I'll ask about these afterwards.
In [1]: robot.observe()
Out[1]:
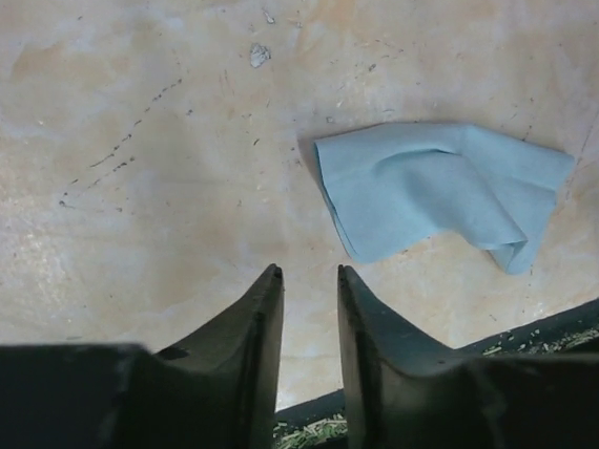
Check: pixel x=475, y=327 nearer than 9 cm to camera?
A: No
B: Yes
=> A
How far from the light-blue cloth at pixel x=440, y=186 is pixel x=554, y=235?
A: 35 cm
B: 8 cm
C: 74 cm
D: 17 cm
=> B
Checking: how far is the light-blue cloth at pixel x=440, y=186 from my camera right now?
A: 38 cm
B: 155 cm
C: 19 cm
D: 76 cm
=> C
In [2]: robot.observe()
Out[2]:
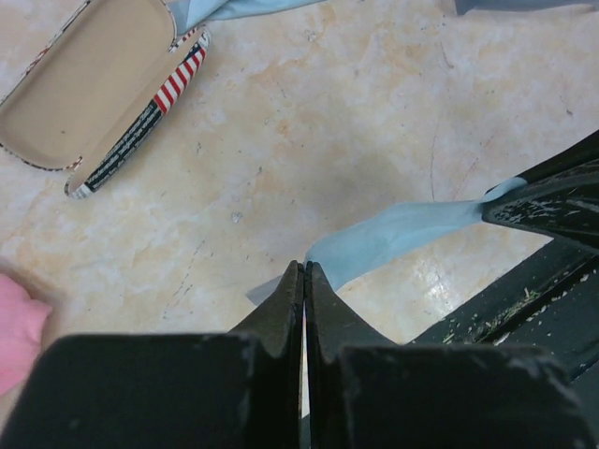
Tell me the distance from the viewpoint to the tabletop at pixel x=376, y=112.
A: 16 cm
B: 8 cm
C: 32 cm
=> C
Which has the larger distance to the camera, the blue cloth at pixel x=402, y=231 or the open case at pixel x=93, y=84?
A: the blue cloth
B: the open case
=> B
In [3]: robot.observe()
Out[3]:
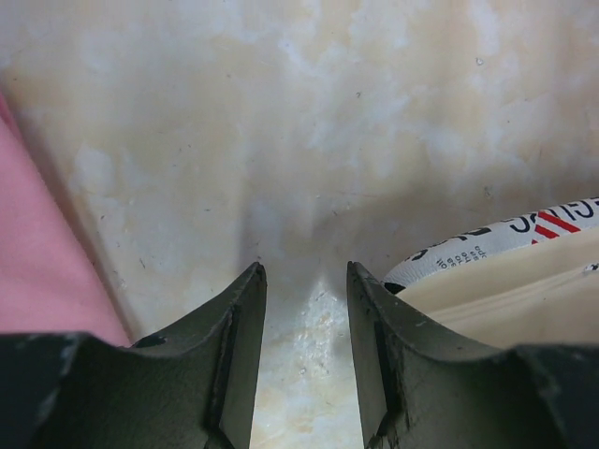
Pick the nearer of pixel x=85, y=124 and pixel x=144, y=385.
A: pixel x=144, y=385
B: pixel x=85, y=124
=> A
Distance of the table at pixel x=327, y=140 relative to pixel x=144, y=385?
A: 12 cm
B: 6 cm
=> A
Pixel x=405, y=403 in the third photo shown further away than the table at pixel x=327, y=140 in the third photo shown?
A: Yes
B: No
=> B
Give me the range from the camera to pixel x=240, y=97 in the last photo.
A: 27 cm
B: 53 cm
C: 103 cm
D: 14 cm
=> D
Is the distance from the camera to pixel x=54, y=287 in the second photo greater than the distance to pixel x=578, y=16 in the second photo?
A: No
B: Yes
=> A
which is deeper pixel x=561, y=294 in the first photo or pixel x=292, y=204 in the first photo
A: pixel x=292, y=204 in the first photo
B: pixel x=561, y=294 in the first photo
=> B
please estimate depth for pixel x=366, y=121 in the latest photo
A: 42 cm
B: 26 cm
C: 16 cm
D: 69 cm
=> C
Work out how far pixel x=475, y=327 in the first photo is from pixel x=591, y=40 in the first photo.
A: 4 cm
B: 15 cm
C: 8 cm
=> B
